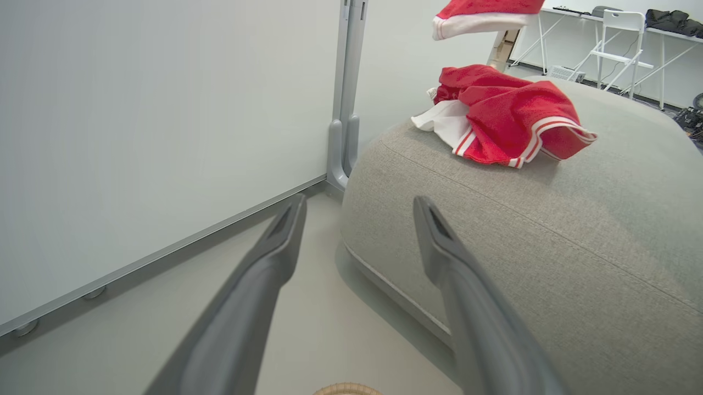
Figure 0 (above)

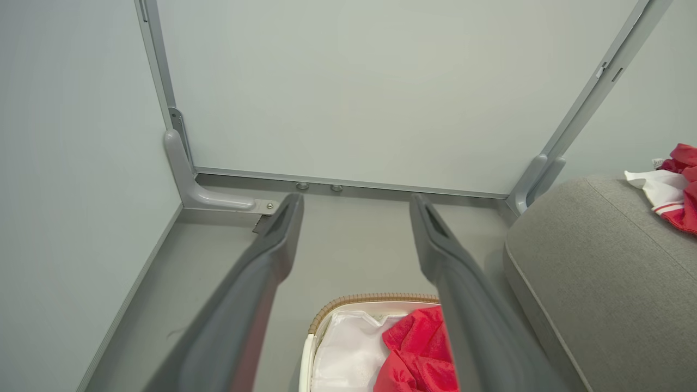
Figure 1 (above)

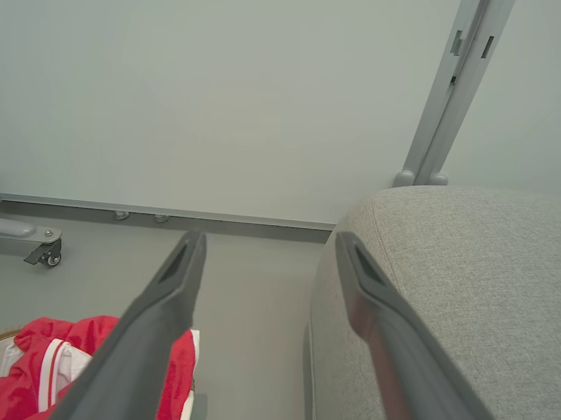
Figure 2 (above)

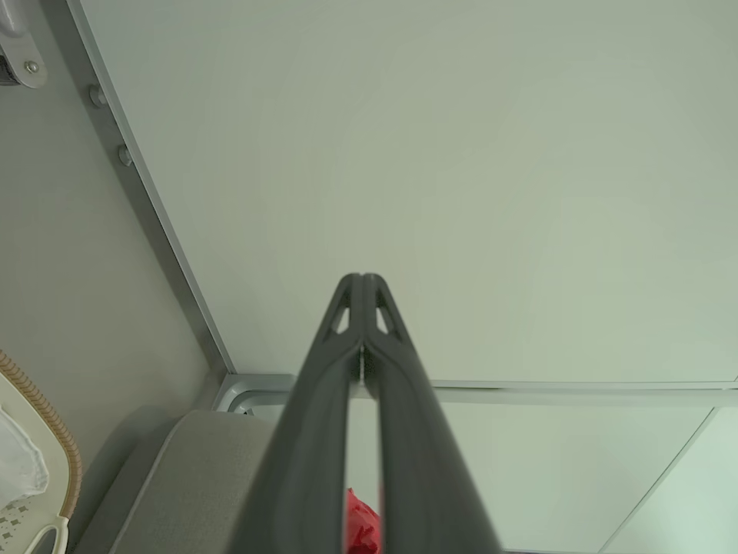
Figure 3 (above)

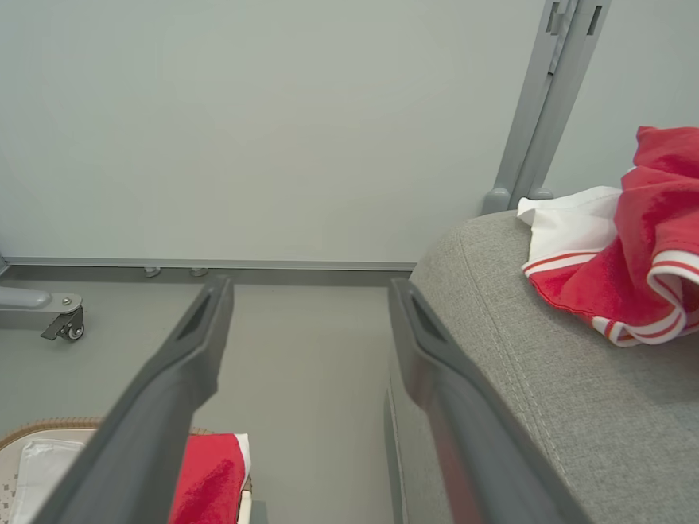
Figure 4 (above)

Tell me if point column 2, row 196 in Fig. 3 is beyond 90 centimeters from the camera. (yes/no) No
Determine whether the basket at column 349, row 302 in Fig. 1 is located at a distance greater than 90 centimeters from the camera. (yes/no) No
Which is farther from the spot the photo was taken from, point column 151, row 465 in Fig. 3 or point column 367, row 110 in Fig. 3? Point column 151, row 465 in Fig. 3
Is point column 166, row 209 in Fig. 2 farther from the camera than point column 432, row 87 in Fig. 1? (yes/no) Yes
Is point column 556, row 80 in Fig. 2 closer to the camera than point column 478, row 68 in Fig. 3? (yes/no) No
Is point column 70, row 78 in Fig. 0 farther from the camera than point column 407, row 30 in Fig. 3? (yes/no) No
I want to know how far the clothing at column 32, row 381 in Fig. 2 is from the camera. 34.7 centimeters
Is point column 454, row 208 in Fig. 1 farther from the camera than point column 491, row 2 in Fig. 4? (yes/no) Yes
